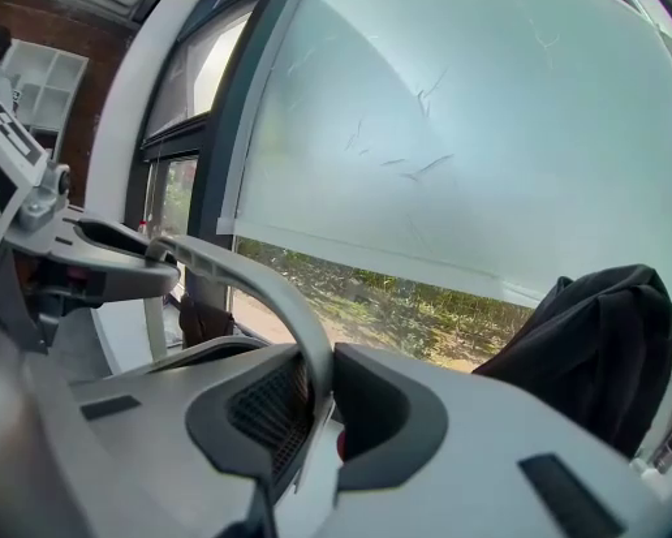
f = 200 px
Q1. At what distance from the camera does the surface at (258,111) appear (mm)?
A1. 461 mm from the camera.

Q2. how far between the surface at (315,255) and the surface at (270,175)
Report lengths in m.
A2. About 0.25 m apart.

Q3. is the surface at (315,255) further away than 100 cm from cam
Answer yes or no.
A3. no

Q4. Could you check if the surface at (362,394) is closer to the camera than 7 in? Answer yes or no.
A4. yes

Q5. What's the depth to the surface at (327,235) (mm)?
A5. 430 mm, roughly.

